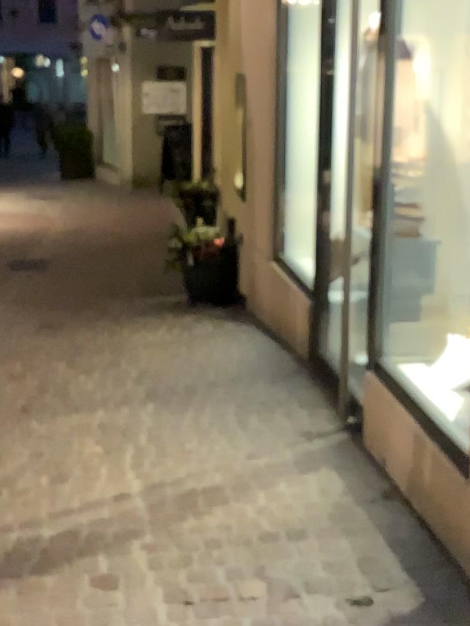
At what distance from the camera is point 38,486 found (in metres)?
3.87

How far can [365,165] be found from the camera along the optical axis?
13.8ft

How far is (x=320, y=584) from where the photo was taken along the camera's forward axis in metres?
3.09

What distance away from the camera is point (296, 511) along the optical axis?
3.62m

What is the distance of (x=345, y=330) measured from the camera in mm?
4423

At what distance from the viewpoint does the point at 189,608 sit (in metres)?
2.95

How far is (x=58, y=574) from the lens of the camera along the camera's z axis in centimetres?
316

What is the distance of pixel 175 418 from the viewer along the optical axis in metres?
4.61

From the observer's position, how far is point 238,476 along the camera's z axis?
3.92 meters
